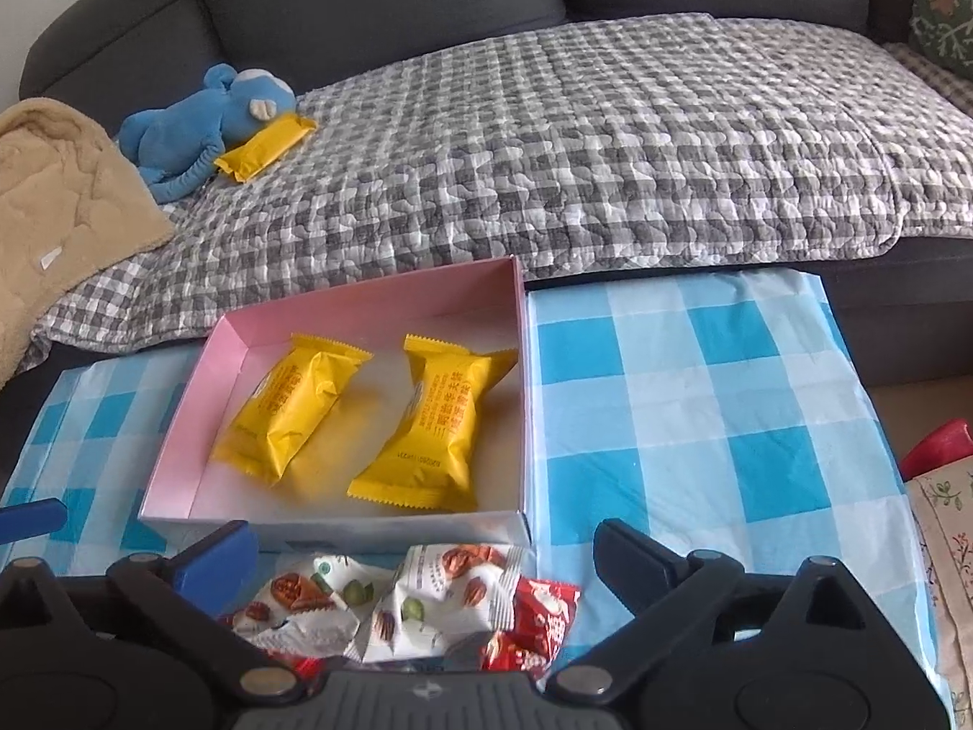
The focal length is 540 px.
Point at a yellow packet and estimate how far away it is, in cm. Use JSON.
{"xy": [307, 380], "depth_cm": 35.2}
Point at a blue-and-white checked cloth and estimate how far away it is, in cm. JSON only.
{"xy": [703, 409], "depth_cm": 29.7}
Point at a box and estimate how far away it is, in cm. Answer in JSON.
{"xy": [471, 305], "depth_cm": 40.0}
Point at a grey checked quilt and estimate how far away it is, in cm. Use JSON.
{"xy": [667, 140], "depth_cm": 36.5}
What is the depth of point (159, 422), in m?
0.447
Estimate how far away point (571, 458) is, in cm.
30.6
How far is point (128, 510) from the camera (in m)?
0.393
